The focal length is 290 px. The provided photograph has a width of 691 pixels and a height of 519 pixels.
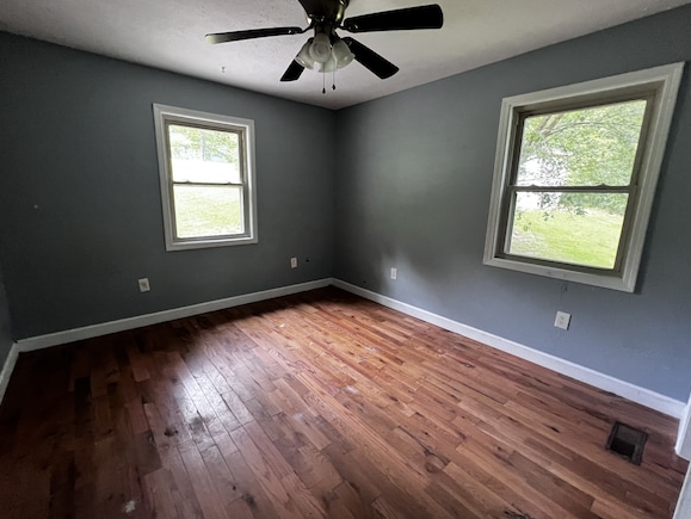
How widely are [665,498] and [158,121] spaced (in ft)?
13.2

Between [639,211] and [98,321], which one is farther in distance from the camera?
[98,321]

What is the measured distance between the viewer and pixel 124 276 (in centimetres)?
259

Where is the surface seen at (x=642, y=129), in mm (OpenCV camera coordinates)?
(1818, -803, 1862)

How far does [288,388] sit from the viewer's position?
6.48 feet

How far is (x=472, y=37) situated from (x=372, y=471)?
2674mm

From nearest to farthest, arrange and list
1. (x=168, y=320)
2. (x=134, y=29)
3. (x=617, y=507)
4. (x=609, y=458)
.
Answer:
1. (x=617, y=507)
2. (x=609, y=458)
3. (x=134, y=29)
4. (x=168, y=320)

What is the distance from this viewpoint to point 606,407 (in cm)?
195

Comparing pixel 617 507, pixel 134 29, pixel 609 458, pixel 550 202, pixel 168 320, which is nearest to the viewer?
pixel 617 507

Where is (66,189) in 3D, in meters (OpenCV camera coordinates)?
(-2.24, -0.57, 2.22)

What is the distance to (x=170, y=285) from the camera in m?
2.87

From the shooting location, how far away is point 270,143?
3293 mm

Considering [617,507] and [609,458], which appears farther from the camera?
[609,458]

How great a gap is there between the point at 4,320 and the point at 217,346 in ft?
4.84

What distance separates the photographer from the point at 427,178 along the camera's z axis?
2.91 metres

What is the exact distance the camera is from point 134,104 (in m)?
2.41

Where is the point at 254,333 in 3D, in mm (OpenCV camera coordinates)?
(-856, 687, 2711)

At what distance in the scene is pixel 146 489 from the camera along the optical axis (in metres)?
1.27

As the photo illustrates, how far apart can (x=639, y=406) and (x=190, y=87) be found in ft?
13.9

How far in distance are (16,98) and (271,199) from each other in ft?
6.96

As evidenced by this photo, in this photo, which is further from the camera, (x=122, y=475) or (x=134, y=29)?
(x=134, y=29)

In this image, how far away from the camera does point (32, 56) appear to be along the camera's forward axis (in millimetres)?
1976

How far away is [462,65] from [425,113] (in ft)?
1.66
